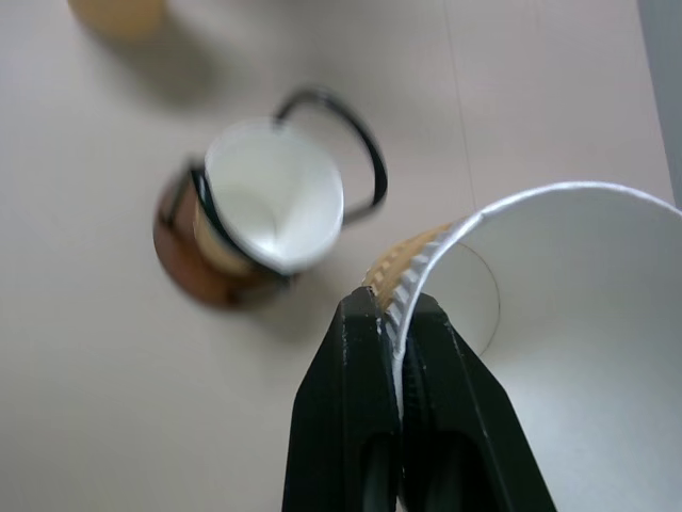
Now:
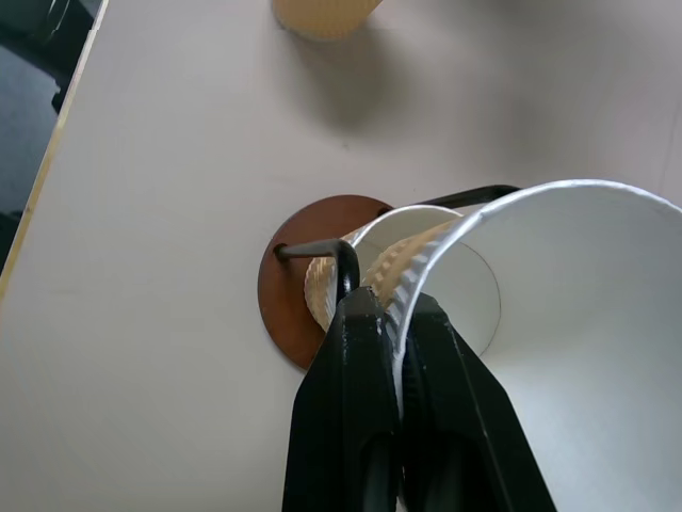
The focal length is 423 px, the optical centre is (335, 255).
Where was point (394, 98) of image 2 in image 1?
[213, 76]
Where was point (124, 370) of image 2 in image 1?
[59, 370]
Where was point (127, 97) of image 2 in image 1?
out of view
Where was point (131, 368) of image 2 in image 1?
[65, 365]
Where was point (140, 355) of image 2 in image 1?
[69, 352]
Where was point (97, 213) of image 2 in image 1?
out of view
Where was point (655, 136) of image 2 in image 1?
[435, 49]
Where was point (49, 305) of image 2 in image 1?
out of view
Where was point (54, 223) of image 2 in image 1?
out of view
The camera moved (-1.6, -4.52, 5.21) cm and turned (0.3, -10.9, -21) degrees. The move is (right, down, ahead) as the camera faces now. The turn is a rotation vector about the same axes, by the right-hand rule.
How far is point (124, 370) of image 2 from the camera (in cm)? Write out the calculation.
In image 1: (59, 370)
Lens distortion: small
With the camera's turn undone = (59, 370) rotated by (-0.3, 10.9, 21) degrees = (141, 278)
Disparity in y = 278 - 370 = -92 px
Pixels from centre = 278 - 255 = 23 px
Depth = (focal length · move down - pixels from centre · move ahead) / disparity = (423 · (-4.52) - 23 · 5.21) / (-92) = (-1911.96 - 119.83) / (-92) = -2031.79 / (-92) = 22.1 cm
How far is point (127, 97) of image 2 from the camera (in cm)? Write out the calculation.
In image 1: out of view, so can't triangulate
Estimated depth ≈ 22.0 cm
